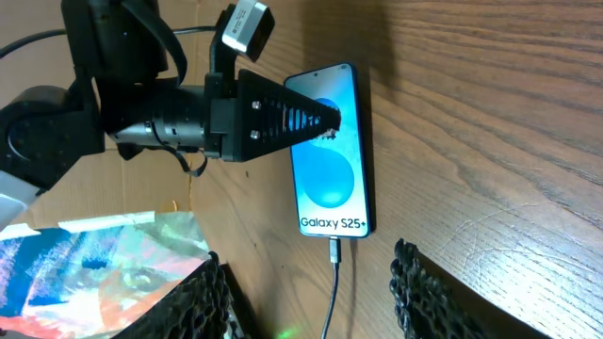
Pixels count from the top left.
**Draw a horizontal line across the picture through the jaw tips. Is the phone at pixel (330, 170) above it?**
yes

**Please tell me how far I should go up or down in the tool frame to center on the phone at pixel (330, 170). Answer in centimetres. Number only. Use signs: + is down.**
4.9

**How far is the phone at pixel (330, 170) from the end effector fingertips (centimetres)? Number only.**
19.4

